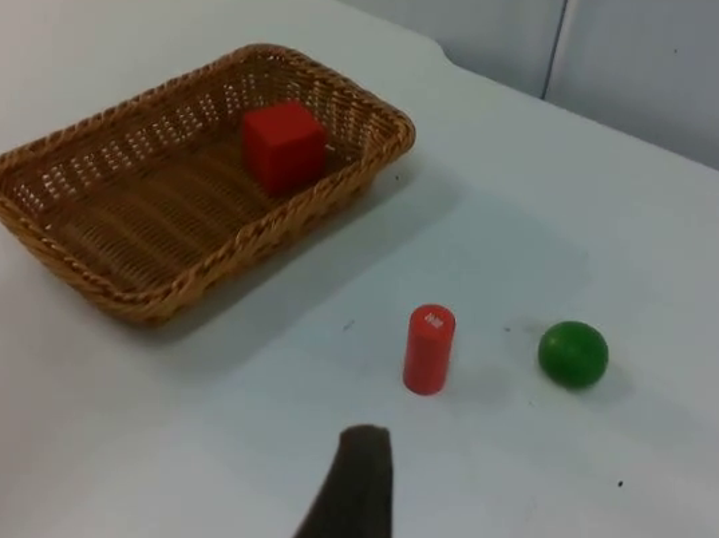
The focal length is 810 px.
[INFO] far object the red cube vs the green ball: The red cube
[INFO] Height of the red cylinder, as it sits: 6.2 cm
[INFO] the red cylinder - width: 2.7 cm
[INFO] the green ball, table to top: 4.0 cm
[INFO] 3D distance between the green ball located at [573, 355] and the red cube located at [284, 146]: 26.8 cm
